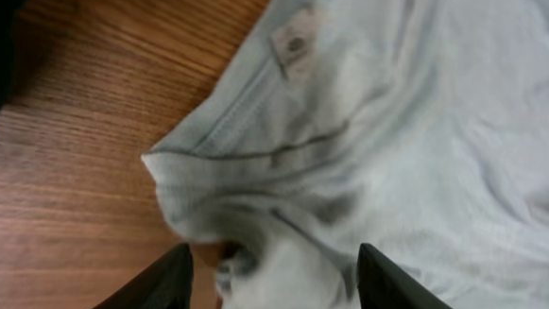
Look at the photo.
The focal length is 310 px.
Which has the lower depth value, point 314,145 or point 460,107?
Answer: Point 314,145.
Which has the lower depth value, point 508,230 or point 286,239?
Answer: Point 286,239.
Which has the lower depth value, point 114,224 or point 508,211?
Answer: Point 114,224.
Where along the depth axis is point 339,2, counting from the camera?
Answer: 5.2in.
